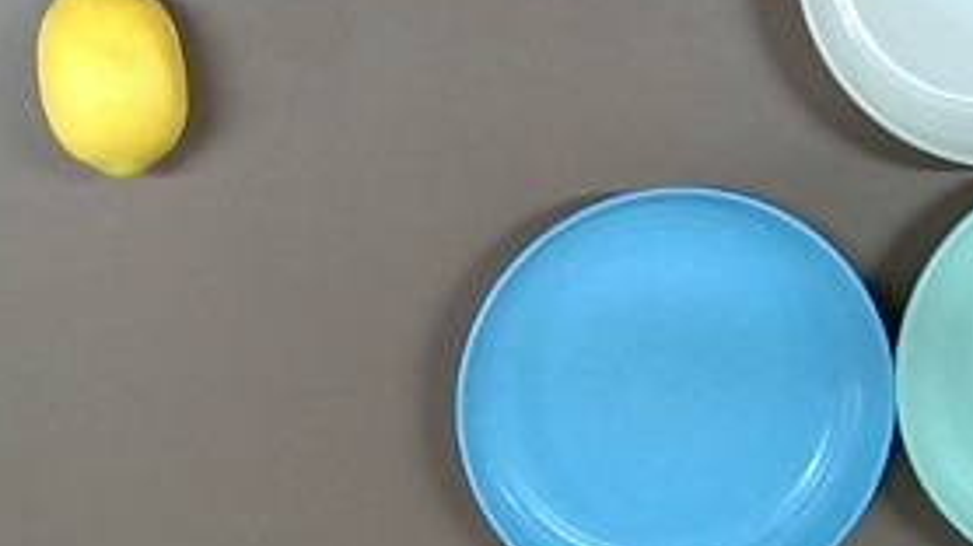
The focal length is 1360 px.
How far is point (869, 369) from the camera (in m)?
0.611
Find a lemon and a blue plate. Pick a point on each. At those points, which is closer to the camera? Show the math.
Lemon: pixel (113, 61), depth ≈ 56.3 cm
Blue plate: pixel (680, 365), depth ≈ 62.5 cm
Depths: 56.3 < 62.5
Answer: lemon
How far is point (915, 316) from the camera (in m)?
0.610
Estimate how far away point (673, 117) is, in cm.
62.3
